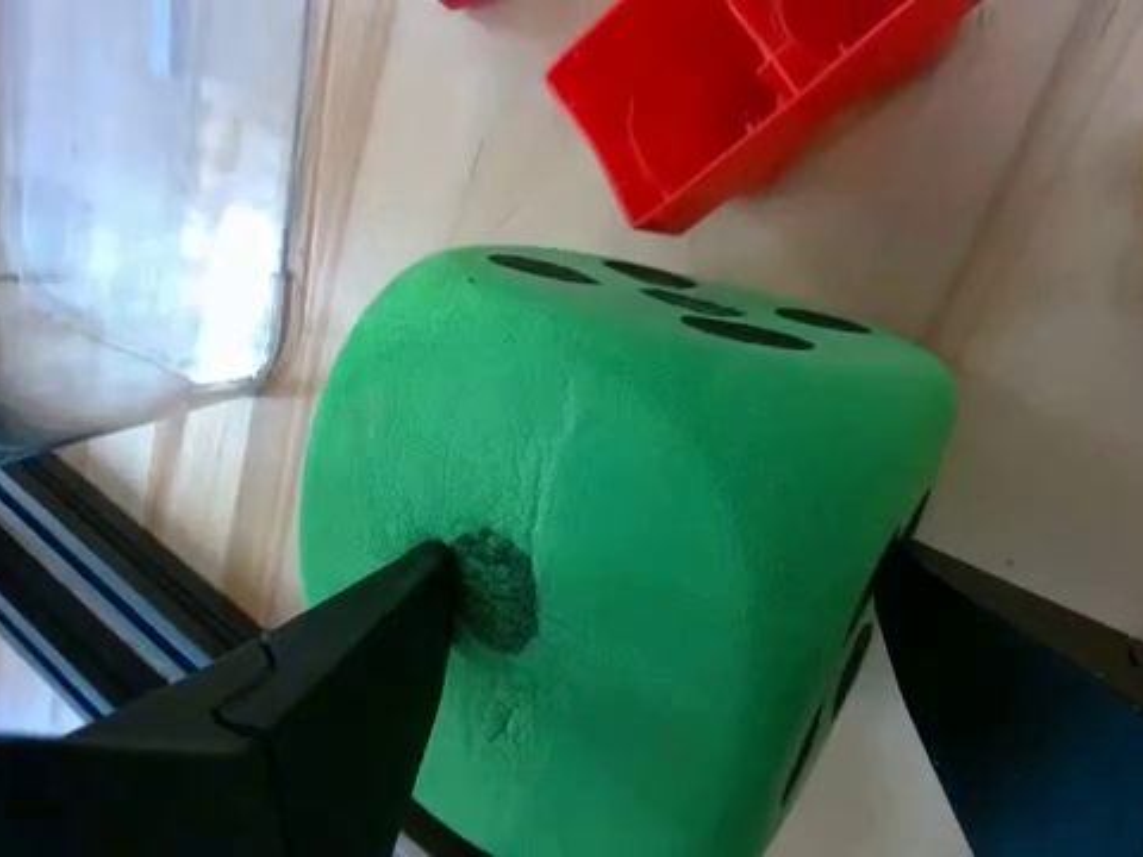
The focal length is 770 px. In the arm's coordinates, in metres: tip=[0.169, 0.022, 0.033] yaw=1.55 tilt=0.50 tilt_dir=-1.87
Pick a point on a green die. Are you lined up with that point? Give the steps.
Green die: pixel (644, 477)
Where the gripper would land: (673, 570)
Offset right in the picture ≈ 0.007 m (as if seen from straight overhead; perspective puts the point's pixel left of the landing spot)
Offset up in the picture ≈ 0.020 m
Picture right, in the arm's axes = (cos(yaw), sin(yaw)) = (cos(1.55), sin(1.55)) = (0.021, 1.000)
Picture up, in the arm's axes = (-sin(yaw), cos(yaw)) = (-1.000, 0.021)
Move = offset right × picture right + offset up × picture up = 0.007 × (0.021, 1.000) + 0.020 × (-1.000, 0.021) = (-0.020, 0.007) m
New position = tip + move = (0.169, 0.022) + (-0.020, 0.007) = (0.149, 0.029) m
Length of the move = √((-0.020)² + 0.007²) = 0.021 m
Lined up (within 0.02 m)? 0.021 ≥ 0.02, so no
